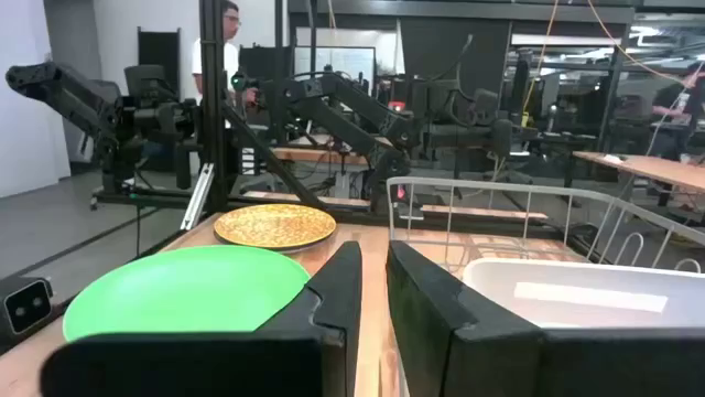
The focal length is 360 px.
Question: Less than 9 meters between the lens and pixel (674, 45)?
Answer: yes

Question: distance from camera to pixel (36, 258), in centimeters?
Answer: Somewhere near 225.5 centimeters.

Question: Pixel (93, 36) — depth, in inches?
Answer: It's about 158.8 inches away.

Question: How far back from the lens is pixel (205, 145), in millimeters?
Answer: It's roughly 744 millimeters from the lens.

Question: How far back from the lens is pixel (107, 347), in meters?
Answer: 0.035 meters, roughly.

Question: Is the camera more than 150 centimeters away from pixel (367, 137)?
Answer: no

